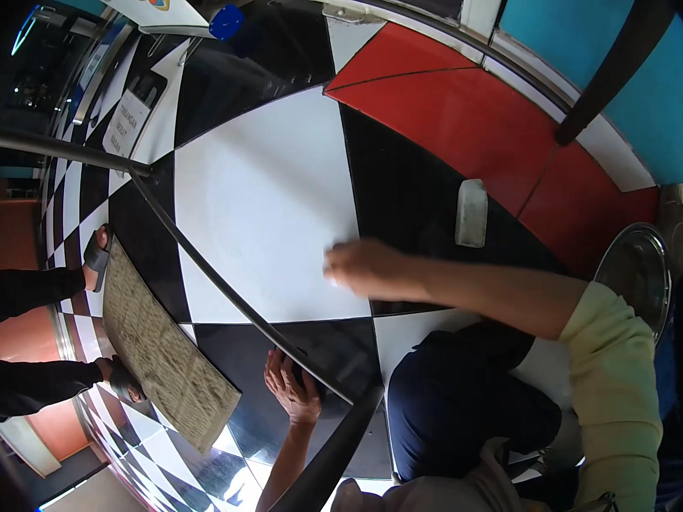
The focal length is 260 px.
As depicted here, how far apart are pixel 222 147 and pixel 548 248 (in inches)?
23.52

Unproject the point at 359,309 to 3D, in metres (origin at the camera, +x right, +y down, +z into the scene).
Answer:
(0.028, 0.082, 0.400)

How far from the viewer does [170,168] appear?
50.0cm

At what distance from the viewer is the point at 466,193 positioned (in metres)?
0.31

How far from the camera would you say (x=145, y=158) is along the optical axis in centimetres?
52.3

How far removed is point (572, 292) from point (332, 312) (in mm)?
335

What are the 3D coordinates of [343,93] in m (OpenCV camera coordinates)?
(0.000, -0.274, 0.383)

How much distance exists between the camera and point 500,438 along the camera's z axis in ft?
0.83

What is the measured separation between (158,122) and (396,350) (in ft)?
2.52

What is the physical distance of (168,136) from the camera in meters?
0.49

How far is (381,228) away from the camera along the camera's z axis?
0.38 m

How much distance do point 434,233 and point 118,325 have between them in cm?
95.7

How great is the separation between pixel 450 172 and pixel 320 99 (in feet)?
0.82

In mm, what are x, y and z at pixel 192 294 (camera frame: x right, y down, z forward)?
(-328, 84, 507)

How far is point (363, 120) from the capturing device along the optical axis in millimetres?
379

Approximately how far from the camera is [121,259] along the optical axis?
0.57 metres

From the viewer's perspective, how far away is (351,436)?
0.783 ft

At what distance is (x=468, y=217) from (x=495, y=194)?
7.9cm
